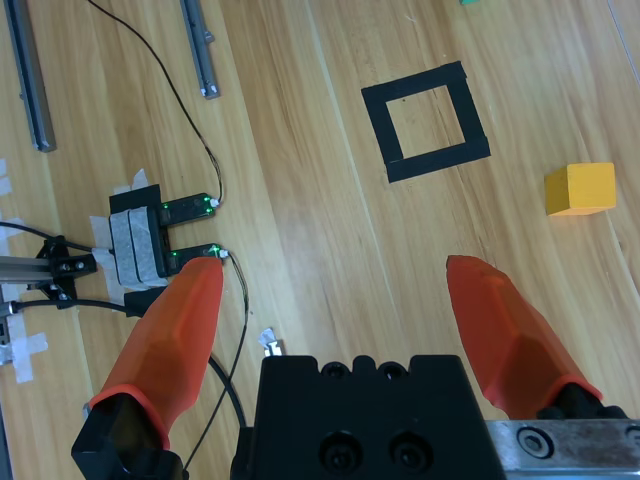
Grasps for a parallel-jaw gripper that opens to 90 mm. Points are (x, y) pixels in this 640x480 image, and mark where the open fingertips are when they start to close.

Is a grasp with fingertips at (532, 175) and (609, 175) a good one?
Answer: Yes

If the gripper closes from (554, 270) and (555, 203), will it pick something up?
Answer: No

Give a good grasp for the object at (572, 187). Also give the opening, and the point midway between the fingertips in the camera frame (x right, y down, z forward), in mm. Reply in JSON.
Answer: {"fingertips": [[565, 158], [582, 229]], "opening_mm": 69, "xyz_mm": [236, -51, 361]}

